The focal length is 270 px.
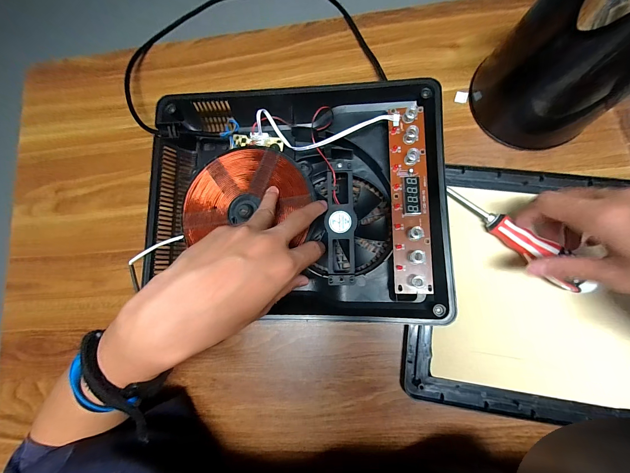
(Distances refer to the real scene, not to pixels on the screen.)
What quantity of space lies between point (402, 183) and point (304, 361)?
24.1cm

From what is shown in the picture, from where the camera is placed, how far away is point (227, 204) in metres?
0.318

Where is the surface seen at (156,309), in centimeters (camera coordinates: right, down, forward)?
(-10.1, 4.7, 17.3)

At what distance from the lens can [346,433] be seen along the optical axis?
12.56 inches

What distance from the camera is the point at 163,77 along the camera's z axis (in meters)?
0.402

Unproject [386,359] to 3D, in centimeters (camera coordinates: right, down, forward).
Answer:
(8.5, 14.7, 32.3)

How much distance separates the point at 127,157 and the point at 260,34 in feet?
0.877

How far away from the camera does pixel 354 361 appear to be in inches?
12.88

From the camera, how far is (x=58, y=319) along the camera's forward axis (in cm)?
37.8

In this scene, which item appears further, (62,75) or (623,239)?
(62,75)

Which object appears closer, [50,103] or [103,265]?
[103,265]

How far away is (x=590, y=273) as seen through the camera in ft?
0.756

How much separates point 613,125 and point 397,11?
1.041ft

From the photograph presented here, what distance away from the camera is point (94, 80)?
1.368 feet

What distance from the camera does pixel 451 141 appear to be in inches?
13.79

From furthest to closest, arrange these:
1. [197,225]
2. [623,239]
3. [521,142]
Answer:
[521,142]
[197,225]
[623,239]

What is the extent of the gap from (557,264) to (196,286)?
1.017 ft

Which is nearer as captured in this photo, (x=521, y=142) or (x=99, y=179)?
(x=521, y=142)

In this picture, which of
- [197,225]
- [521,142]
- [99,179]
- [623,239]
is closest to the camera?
[623,239]

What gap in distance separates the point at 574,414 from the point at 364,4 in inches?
47.01

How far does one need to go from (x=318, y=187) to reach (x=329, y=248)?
8.7 cm

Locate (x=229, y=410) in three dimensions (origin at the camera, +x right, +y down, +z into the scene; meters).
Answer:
(-0.106, 0.215, 0.336)

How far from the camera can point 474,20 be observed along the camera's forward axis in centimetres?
37.4
